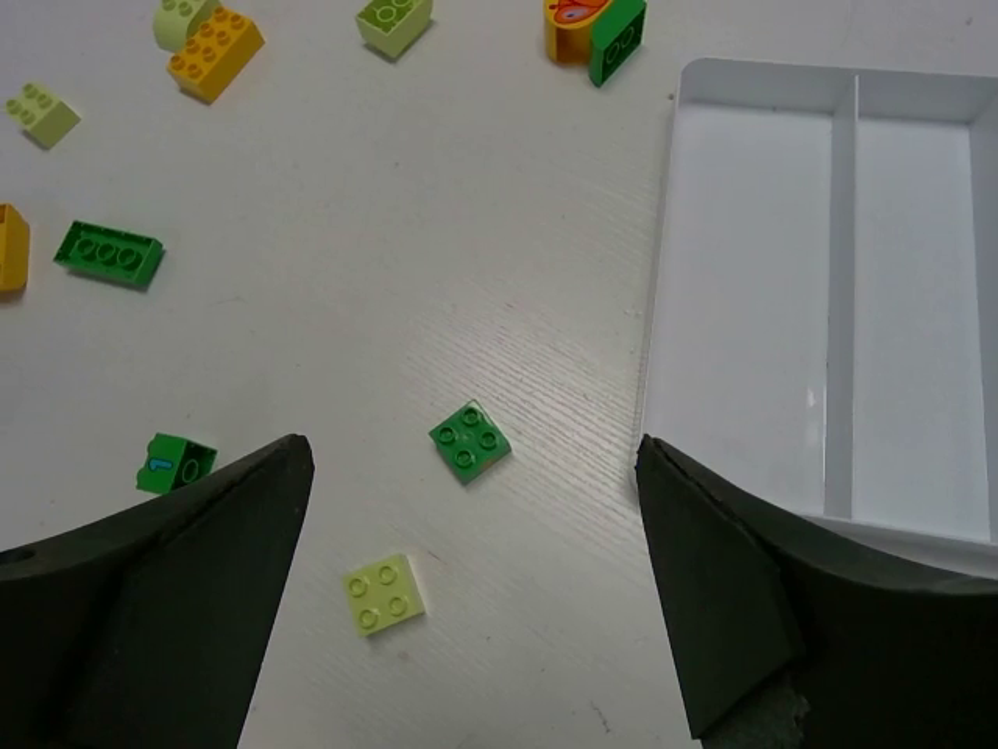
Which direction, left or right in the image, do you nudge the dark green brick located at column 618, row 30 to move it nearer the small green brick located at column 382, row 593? left
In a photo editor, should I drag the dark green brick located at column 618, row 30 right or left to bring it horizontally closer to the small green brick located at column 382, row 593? left
